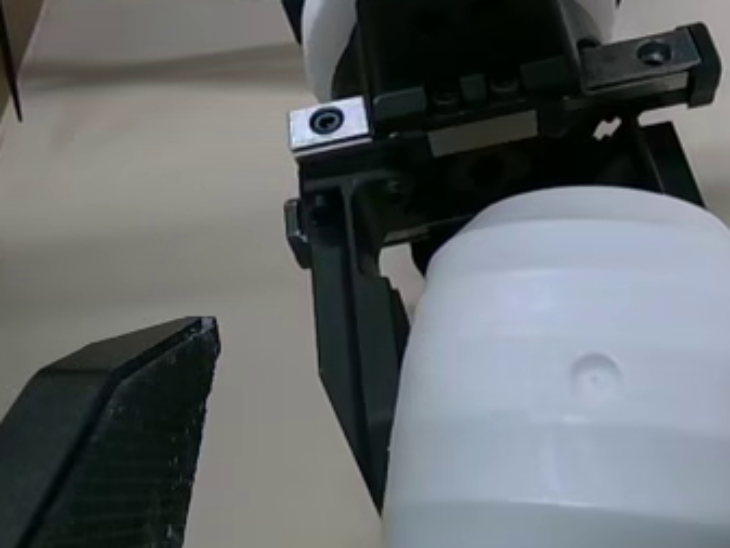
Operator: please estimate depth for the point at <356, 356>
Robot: 14.6 centimetres
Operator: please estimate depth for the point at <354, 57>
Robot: 16.4 centimetres
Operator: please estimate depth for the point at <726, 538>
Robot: 7.8 centimetres
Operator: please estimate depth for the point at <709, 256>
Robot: 9.8 centimetres
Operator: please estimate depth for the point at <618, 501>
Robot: 7.8 centimetres
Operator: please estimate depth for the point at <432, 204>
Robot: 16.4 centimetres
